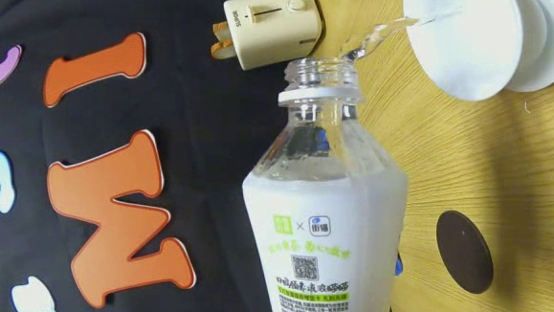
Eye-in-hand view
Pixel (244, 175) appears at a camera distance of 24.5 in.
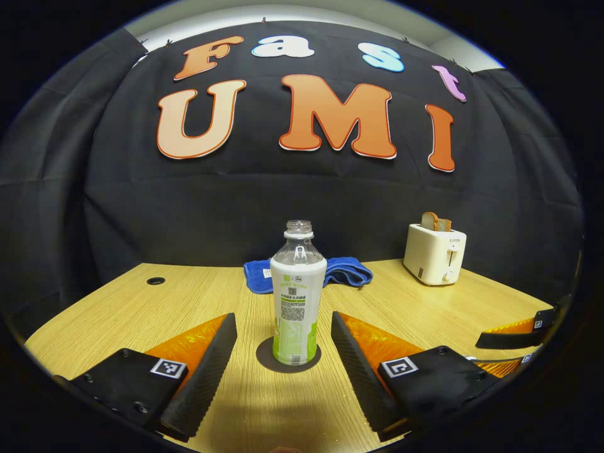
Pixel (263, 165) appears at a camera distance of 20.4 in.
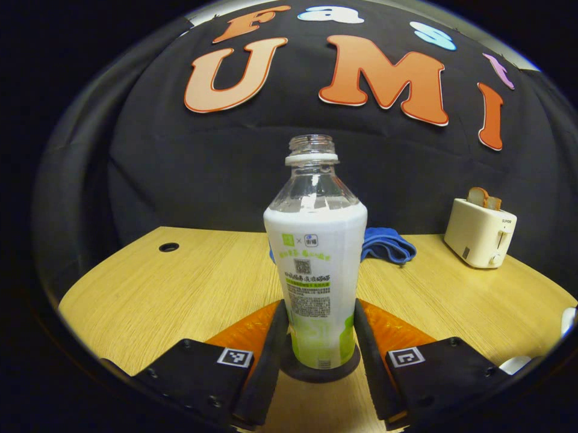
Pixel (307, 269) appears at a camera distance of 3.6 in.
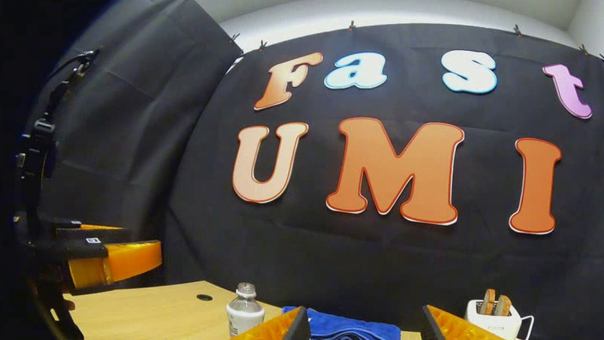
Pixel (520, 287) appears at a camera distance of 12.5 in.
